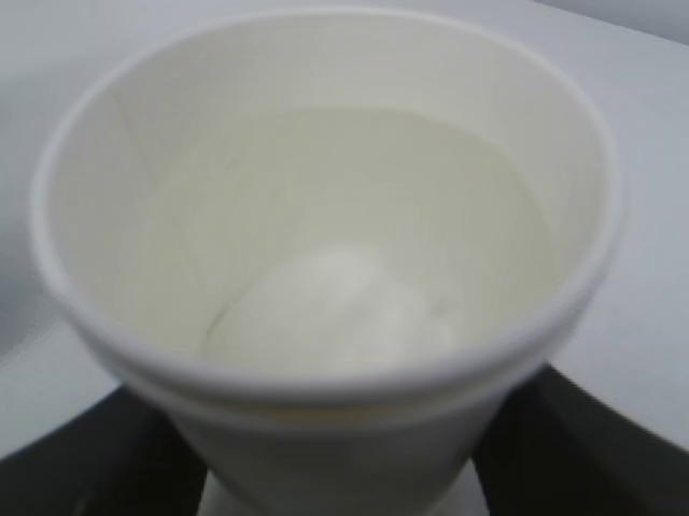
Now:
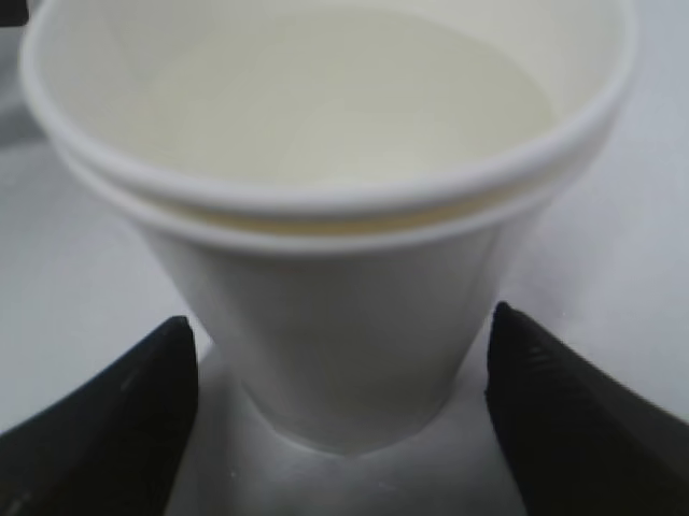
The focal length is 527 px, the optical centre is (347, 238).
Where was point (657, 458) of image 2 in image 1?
on the gripper
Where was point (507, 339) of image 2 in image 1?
on the gripper
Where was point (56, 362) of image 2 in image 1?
out of view
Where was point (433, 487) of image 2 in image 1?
out of view
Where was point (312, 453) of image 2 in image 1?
out of view
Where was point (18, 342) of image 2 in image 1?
out of view
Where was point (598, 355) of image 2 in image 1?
out of view
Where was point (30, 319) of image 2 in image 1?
out of view
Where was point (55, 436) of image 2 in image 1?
on the gripper
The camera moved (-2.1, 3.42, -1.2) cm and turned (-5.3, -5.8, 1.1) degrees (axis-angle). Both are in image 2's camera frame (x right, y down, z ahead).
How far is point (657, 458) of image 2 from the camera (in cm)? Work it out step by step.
Same point in image 1: it moves with the camera, so can't triangulate
Estimated depth ≈ 6.5 cm
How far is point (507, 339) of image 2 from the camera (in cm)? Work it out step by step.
Same point in image 1: it moves with the camera, so can't triangulate
Estimated depth ≈ 10.7 cm
